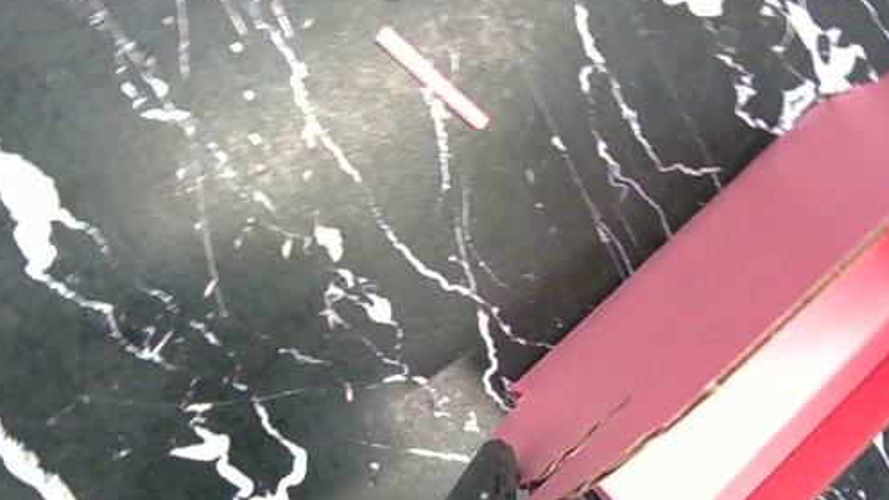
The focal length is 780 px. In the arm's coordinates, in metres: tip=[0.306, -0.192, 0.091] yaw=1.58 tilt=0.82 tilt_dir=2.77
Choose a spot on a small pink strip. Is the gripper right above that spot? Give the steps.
Small pink strip: at (388, 38)
Spot straight below the gripper: (429, 398)
Error right in the image ≈ -0.010 m
Error up in the image ≈ 0.095 m
Image right, in the arm's axes = (cos(yaw), sin(yaw)) = (cos(1.58), sin(1.58)) = (-0.009, 1.000)
Image up, in the arm's axes = (-sin(yaw), cos(yaw)) = (-1.000, -0.009)
Move = error right · image right + error up · image up = -0.010 · (-0.009, 1.000) + 0.095 · (-1.000, -0.009) = (-0.095, -0.011) m
New position = tip + move = (0.306, -0.192) + (-0.095, -0.011) = (0.211, -0.203) m
Length of the move = √((-0.095)² + (-0.011)²) = 0.096 m
Lined up (within 0.02 m)? 0.096 ≥ 0.02, so no
